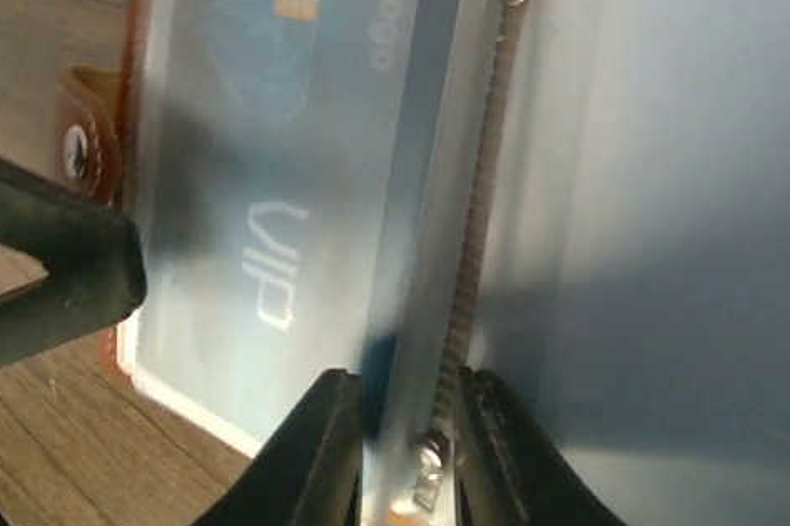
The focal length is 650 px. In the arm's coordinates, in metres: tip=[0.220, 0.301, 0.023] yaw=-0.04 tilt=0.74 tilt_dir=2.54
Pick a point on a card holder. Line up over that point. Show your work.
Card holder: at (675, 196)
Where the gripper would land: (410, 410)
Offset right in the picture ≈ 0.034 m
Offset up in the picture ≈ 0.032 m
Picture right, in the arm's axes = (cos(yaw), sin(yaw)) = (cos(-0.04), sin(-0.04)) = (0.999, -0.040)
Picture up, in the arm's axes = (-sin(yaw), cos(yaw)) = (0.040, 0.999)
Move = offset right × picture right + offset up × picture up = 0.034 × (0.999, -0.040) + 0.032 × (0.040, 0.999) = (0.035, 0.031) m
Target = tip + move = (0.220, 0.301) + (0.035, 0.031) = (0.255, 0.332) m
Distance to move = √(0.035² + 0.031²) = 0.047 m
Lined up before moving (within 0.02 m)? 0.047 ≥ 0.02, so no
